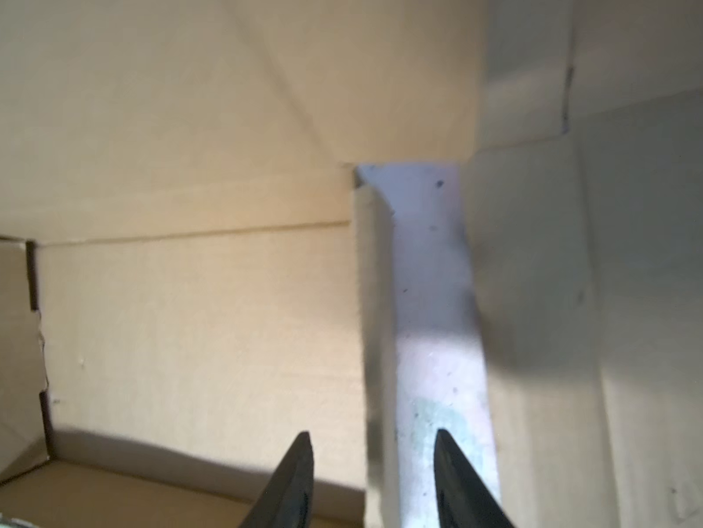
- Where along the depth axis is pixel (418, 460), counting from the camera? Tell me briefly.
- The camera sees pixel (418, 460) at a depth of 5.8 inches.
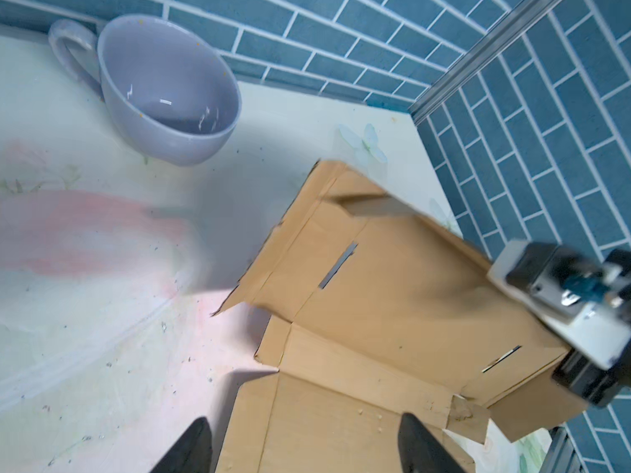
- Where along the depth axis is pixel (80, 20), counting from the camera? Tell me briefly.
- The camera sees pixel (80, 20) at a depth of 12.3 inches.
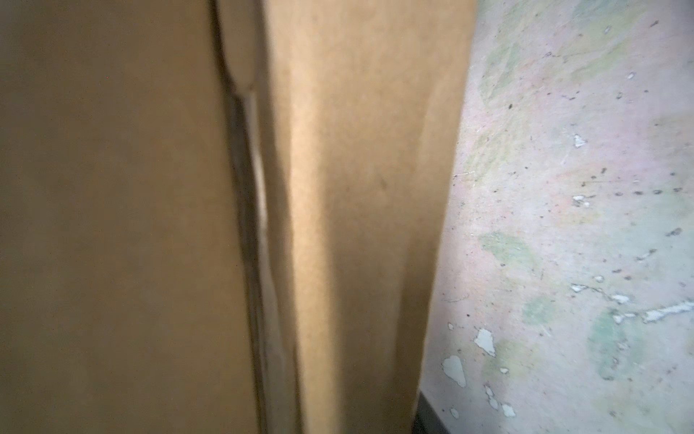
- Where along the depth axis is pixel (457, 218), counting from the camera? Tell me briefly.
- The camera sees pixel (457, 218) at a depth of 7.5 inches.
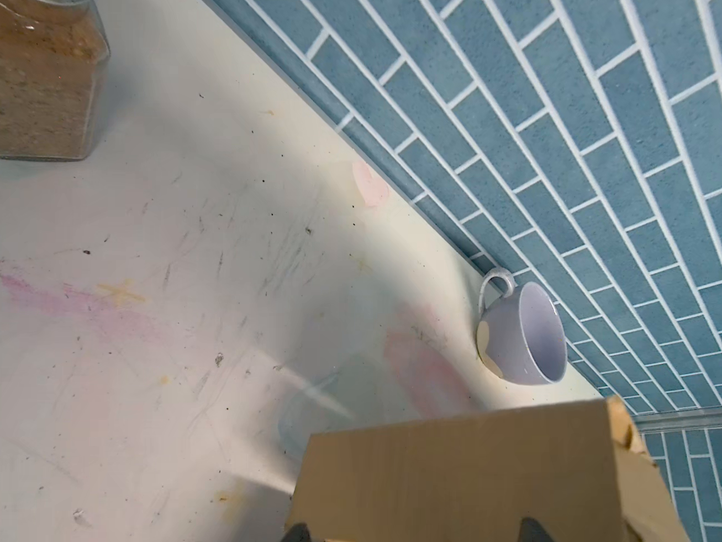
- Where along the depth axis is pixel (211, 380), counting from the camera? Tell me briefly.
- The camera sees pixel (211, 380) at a depth of 10.1 inches.
